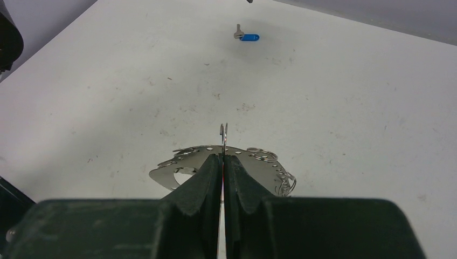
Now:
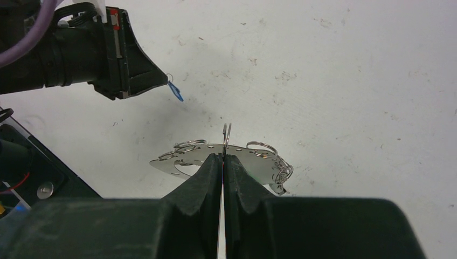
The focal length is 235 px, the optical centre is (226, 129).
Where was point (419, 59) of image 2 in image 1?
[352, 87]
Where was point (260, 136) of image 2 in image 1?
hidden
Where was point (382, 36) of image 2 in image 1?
[322, 70]
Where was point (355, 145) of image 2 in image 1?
[308, 163]
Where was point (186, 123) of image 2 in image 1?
[158, 154]
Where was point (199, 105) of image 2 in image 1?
[169, 137]
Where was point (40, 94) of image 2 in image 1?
[12, 137]
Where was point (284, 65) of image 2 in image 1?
[243, 98]
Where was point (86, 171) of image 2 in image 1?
hidden
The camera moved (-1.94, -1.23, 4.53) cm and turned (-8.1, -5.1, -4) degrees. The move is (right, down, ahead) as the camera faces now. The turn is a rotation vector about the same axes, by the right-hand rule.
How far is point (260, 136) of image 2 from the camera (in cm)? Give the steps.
Match in image 1: hidden, so can't triangulate
Depth by eye ≈ 38.7 cm
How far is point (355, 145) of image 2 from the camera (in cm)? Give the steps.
Match in image 1: (308, 163)
Lens distortion: small
Without the rotation = (308, 163) rotated by (8.1, 5.1, 4) degrees = (330, 137)
Parallax in x = 330 − 355 = -25 px
Pixels from centre = 330 − 226 = 104 px
Depth = (focal length × move right − pixels from centre × move ahead) ÷ parallax = (235 × (-1.94) − 104 × 4.53) ÷ (-25) = (-455.9 − 471.12) ÷ (-25) = -927.02 ÷ (-25) = 37.1 cm
